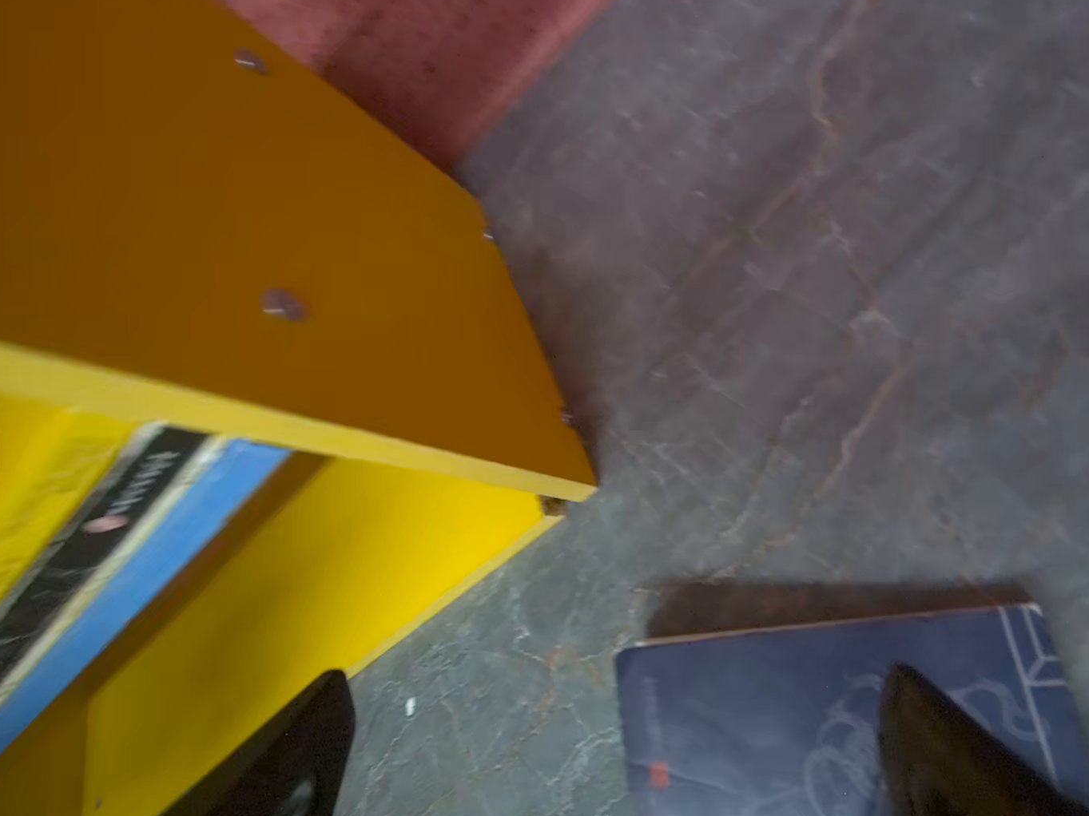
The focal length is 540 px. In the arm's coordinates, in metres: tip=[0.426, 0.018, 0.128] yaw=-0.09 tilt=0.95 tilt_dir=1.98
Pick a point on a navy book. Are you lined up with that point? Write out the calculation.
Navy book: pixel (747, 711)
Where the gripper would land, going straight down: (779, 651)
Gap right in the image ≈ -0.013 m
Gap up in the image ≈ -0.017 m
Image right, in the arm's axes = (cos(yaw), sin(yaw)) = (cos(-0.09), sin(-0.09)) = (0.996, -0.090)
Image up, in the arm's axes = (-sin(yaw), cos(yaw)) = (0.090, 0.996)
Move = gap right × image right + gap up × image up = -0.013 × (0.996, -0.090) + (-0.017) × (0.090, 0.996) = (-0.014, -0.016) m
New position = tip + move = (0.426, 0.018) + (-0.014, -0.016) = (0.412, 0.002) m
Distance to move = √((-0.014)² + (-0.016)²) = 0.021 m
Lined up (within 0.02 m)? 0.021 ≥ 0.02, so no
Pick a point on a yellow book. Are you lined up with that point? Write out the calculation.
Yellow book: pixel (44, 458)
Where the gripper would land, going straight down: (779, 651)
Gap right in the image ≈ -0.104 m
Gap up in the image ≈ 0.044 m
Image right, in the arm's axes = (cos(yaw), sin(yaw)) = (cos(-0.09), sin(-0.09)) = (0.996, -0.090)
Image up, in the arm's axes = (-sin(yaw), cos(yaw)) = (0.090, 0.996)
Move = gap right × image right + gap up × image up = -0.104 × (0.996, -0.090) + 0.044 × (0.090, 0.996) = (-0.100, 0.053) m
New position = tip + move = (0.426, 0.018) + (-0.100, 0.053) = (0.326, 0.071) m
Distance to move = √((-0.100)² + 0.053²) = 0.113 m
Lined up (within 0.02 m)? 0.113 ≥ 0.02, so no
